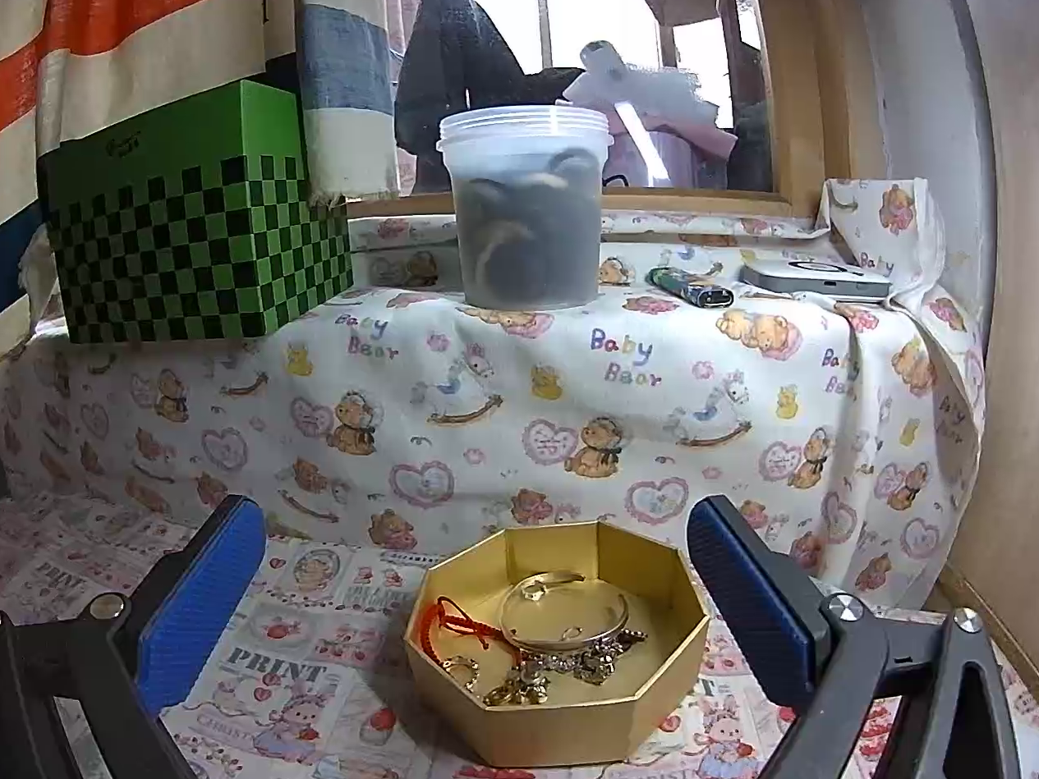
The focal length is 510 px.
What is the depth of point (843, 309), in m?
0.222
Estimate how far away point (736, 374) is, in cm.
22.8
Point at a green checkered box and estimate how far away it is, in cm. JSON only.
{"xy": [192, 243], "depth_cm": 22.8}
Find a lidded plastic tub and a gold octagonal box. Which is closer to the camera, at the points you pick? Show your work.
Lidded plastic tub: at (525, 210), depth ≈ 24.6 cm
Gold octagonal box: at (595, 715), depth ≈ 13.1 cm
Compare the depths: 13.1 < 24.6
Closer to the camera: gold octagonal box
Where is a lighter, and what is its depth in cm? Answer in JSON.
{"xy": [689, 288], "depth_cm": 25.9}
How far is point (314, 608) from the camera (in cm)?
23.6
